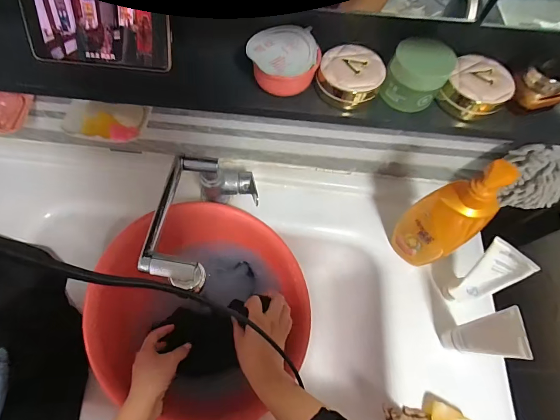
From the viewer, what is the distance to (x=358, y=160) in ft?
2.070

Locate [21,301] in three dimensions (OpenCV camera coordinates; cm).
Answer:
(-43.6, 15.4, 53.2)

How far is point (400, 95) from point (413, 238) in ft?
0.858

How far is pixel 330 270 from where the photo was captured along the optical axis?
2.270ft

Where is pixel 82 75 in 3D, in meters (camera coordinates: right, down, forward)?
(-0.243, -0.165, 0.395)

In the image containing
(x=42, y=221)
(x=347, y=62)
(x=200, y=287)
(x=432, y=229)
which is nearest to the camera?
(x=347, y=62)

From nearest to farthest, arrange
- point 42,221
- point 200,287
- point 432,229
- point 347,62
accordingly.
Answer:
point 347,62
point 200,287
point 432,229
point 42,221

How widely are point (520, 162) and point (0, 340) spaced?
0.831m

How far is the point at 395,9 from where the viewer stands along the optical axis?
213.4cm

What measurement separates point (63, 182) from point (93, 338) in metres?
0.323

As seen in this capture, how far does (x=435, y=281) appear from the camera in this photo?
61.1 cm

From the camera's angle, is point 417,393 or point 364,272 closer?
point 417,393

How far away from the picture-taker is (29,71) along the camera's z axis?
15.48 inches

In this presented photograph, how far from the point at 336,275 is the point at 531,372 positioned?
35.0cm

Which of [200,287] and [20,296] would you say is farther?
[20,296]

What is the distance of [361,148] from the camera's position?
1.984 ft

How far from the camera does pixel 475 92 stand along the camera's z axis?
0.376 metres

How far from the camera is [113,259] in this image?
52.6 cm

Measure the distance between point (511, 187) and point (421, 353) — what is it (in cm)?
29.6

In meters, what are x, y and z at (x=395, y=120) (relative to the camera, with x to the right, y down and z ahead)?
(0.135, -0.107, 0.418)

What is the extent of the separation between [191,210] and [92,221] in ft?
0.815

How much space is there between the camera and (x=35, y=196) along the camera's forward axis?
2.010 ft

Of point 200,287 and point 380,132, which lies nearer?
point 200,287
